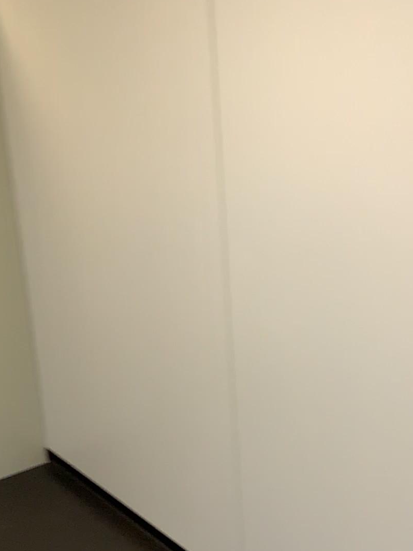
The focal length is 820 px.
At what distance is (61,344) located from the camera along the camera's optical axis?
3.23 metres

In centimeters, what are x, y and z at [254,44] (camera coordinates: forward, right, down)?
(194, 11, -54)

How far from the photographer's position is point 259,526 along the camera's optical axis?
2342mm

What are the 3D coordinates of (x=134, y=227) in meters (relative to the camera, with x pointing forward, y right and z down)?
(2.58, -0.22, -0.15)

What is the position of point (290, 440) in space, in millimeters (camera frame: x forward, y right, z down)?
(2134, 218, 432)

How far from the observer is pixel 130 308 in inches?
106

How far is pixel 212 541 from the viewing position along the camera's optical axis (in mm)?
2580

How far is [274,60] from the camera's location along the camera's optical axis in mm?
1897

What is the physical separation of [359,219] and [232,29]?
59 centimetres

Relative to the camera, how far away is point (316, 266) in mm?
1918

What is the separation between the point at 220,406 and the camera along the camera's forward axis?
7.80 feet

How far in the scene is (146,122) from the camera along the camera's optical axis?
240cm

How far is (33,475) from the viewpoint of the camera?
3460 millimetres

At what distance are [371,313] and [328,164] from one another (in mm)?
339
